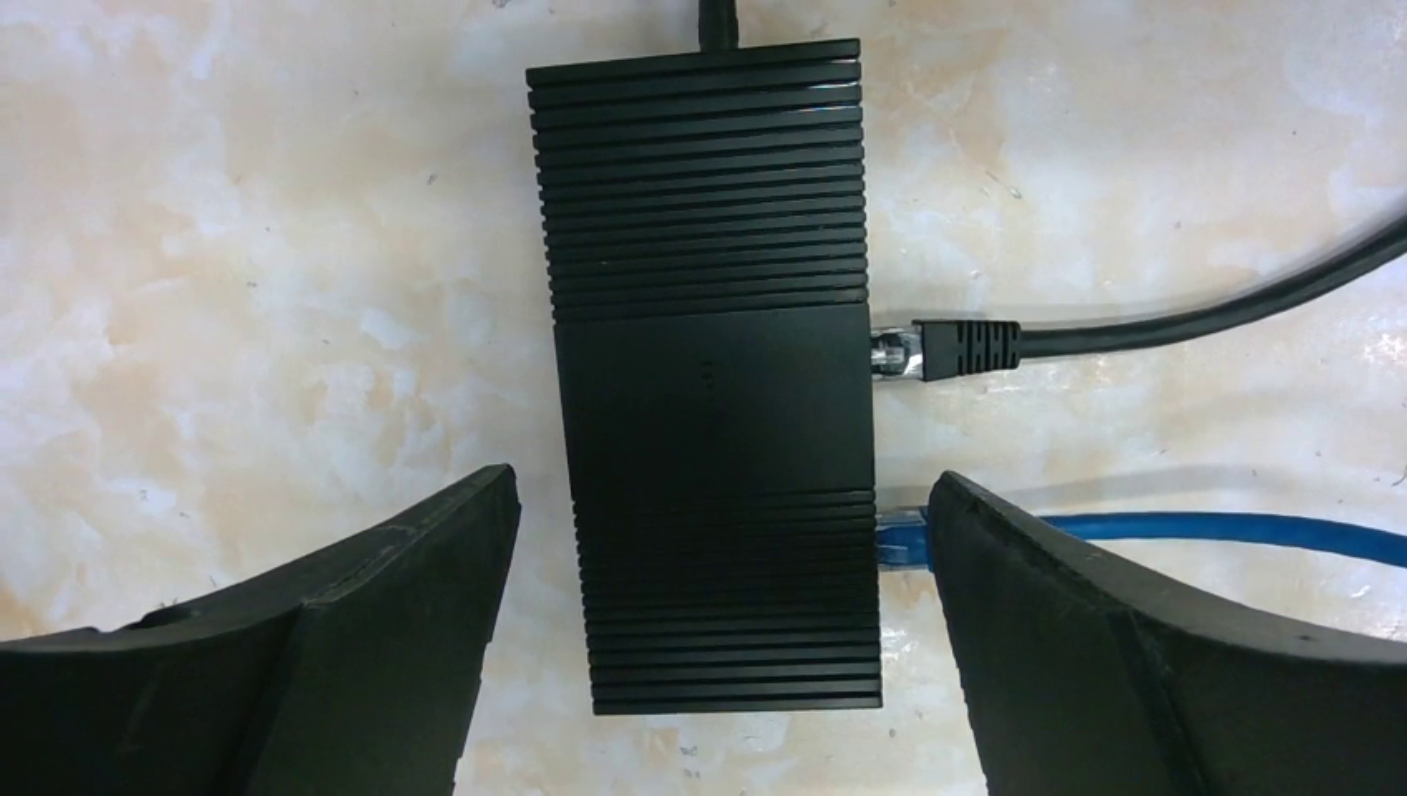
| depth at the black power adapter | 6 inches |
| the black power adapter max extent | 5 inches |
